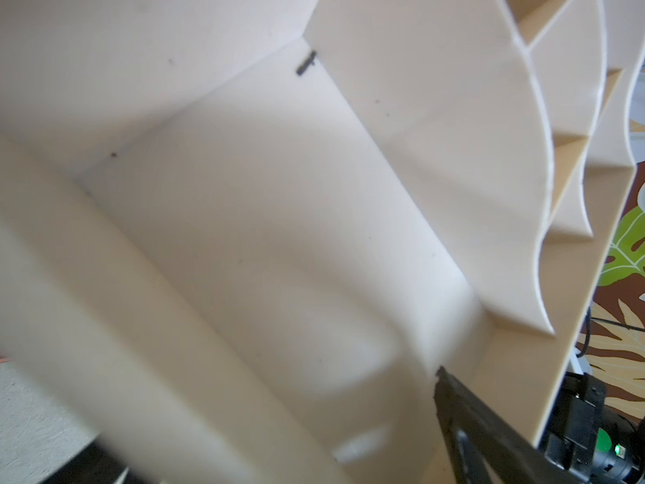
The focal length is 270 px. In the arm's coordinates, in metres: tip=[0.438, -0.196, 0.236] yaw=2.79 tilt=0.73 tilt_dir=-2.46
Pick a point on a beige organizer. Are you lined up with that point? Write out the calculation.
Beige organizer: at (229, 240)
Going straight down, the gripper lands at: (311, 391)
Offset right in the picture ≈ -0.031 m
Offset up in the picture ≈ 0.047 m
Picture right, in the arm's axes = (cos(yaw), sin(yaw)) = (cos(2.79), sin(2.79)) = (-0.939, 0.344)
Picture up, in the arm's axes = (-sin(yaw), cos(yaw)) = (-0.344, -0.939)
Move = offset right · picture right + offset up · picture up = -0.031 · (-0.939, 0.344) + 0.047 · (-0.344, -0.939) = (0.013, -0.055) m
Goal = tip + move = (0.438, -0.196) + (0.013, -0.055) = (0.451, -0.251) m
Length of the move = √(0.013² + (-0.055)²) = 0.057 m
Lined up (within 0.02 m)? 0.057 ≥ 0.02, so no
